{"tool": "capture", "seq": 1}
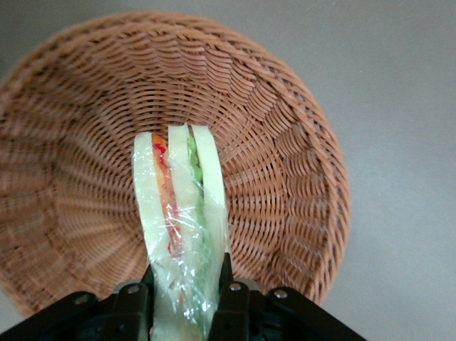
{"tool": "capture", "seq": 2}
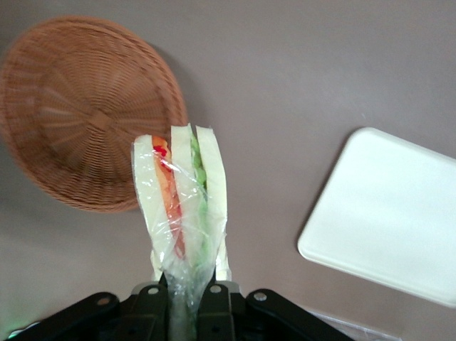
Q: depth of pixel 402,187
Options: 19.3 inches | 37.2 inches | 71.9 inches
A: 19.3 inches
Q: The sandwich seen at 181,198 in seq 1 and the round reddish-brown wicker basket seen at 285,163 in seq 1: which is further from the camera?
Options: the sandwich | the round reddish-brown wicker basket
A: the round reddish-brown wicker basket
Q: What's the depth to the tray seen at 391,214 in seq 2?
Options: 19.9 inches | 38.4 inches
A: 19.9 inches
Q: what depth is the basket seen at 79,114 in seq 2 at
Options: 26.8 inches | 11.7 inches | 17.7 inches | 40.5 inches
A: 17.7 inches
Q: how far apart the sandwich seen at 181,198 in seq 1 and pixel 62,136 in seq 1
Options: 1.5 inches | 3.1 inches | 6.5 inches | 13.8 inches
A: 6.5 inches
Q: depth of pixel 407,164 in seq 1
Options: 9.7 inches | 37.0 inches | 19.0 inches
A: 9.7 inches
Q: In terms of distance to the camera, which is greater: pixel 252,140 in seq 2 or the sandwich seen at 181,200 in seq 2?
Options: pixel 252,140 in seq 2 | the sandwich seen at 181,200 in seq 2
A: pixel 252,140 in seq 2
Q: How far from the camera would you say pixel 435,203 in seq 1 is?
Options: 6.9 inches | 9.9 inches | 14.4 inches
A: 9.9 inches
